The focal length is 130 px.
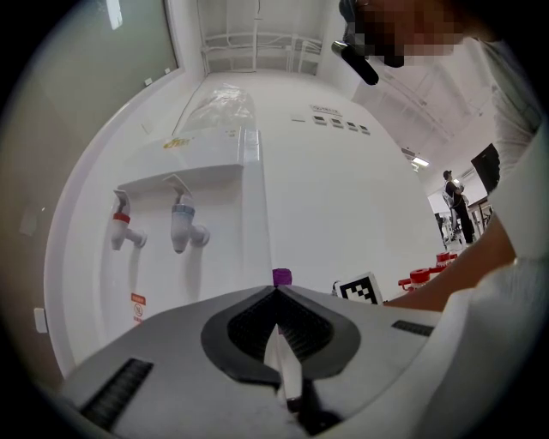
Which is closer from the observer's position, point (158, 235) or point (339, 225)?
point (158, 235)

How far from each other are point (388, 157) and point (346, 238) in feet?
2.60

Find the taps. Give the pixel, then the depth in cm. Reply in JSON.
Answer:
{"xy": [181, 227], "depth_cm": 11.4}

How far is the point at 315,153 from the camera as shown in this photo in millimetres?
610

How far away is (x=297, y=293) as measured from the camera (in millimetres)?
89

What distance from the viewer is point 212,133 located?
0.624 feet

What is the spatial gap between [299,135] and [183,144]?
665 millimetres

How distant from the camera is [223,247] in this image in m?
0.16

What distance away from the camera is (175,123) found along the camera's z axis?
62.6cm

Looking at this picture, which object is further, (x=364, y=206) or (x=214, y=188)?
(x=364, y=206)

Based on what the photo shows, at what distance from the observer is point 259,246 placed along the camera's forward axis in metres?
0.14

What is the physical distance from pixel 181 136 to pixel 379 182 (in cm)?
86.8

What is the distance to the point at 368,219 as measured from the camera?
0.51 metres

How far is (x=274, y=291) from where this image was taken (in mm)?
99

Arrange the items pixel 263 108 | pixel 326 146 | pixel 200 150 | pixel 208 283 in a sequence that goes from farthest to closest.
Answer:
pixel 263 108
pixel 326 146
pixel 200 150
pixel 208 283

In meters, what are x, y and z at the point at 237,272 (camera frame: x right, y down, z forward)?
(-0.047, 0.065, 0.151)

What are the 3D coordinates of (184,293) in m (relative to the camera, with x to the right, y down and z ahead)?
(-0.118, 0.096, 0.134)

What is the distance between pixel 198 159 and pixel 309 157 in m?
0.56
